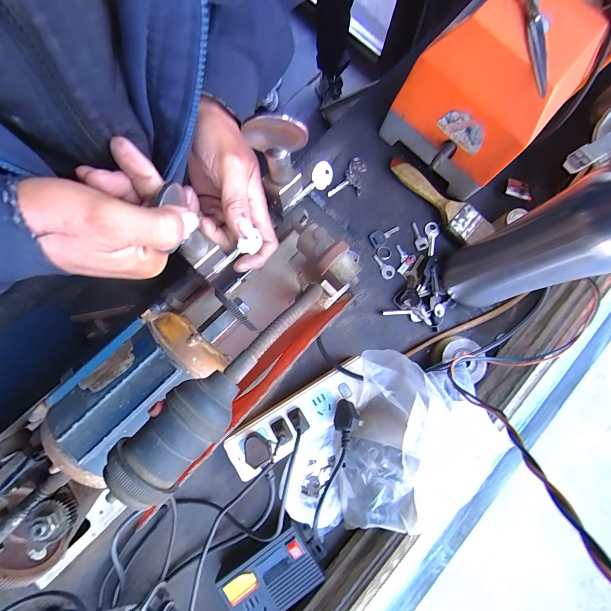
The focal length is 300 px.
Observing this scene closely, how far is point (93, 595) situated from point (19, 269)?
0.382 m

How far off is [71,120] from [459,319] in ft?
1.454

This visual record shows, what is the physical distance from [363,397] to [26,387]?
34.31 inches

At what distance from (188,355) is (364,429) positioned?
0.732ft

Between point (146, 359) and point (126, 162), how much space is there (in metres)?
0.135

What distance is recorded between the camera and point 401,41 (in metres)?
1.011

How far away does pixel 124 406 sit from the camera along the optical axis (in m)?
0.216

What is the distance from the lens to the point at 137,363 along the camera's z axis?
0.221 m

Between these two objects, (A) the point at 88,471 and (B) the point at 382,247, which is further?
(B) the point at 382,247

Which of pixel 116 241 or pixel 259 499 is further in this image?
pixel 259 499

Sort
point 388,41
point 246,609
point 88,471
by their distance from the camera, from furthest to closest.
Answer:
point 388,41 > point 246,609 > point 88,471

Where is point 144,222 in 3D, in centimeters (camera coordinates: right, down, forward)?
(-9.3, -4.8, 17.2)

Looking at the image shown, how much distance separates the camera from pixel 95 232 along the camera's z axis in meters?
0.163

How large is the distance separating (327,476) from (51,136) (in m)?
0.401

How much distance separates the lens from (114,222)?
0.541 feet

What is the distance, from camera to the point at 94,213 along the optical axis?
0.525 feet

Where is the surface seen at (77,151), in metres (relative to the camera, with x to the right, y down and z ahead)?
(-0.144, -0.098, 0.189)

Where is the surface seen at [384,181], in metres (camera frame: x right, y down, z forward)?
(0.115, -0.180, 0.434)

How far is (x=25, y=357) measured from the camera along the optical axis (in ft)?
2.532

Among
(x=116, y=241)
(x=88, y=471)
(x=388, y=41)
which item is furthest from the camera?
(x=388, y=41)

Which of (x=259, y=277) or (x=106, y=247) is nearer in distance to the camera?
(x=106, y=247)

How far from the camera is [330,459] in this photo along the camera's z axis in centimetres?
36.7

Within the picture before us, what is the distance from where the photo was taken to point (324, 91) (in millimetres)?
1160
